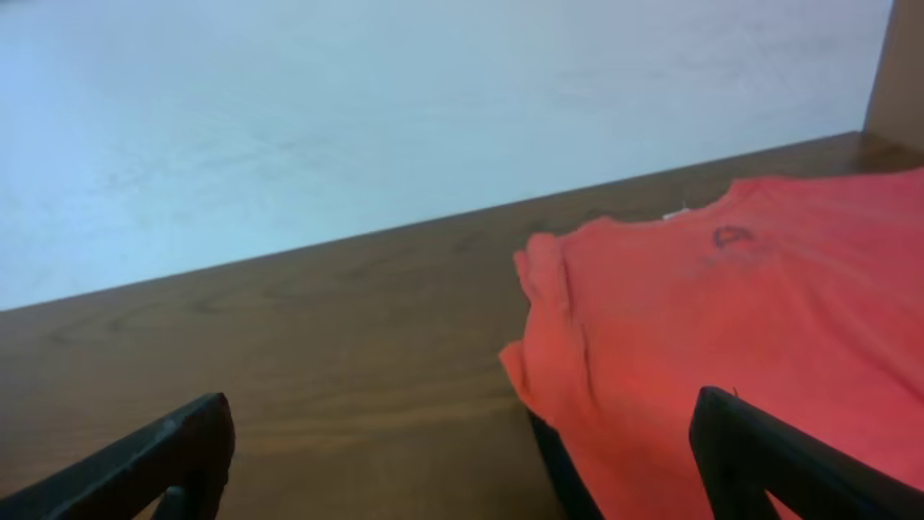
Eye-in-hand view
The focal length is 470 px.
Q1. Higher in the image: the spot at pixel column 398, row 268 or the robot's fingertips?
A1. the spot at pixel column 398, row 268

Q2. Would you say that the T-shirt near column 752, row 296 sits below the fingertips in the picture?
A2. no

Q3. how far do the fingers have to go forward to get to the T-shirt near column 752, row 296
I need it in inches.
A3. approx. 10.5 inches

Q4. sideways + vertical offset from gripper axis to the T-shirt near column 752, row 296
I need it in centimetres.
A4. right by 24.2 centimetres, down by 11.8 centimetres

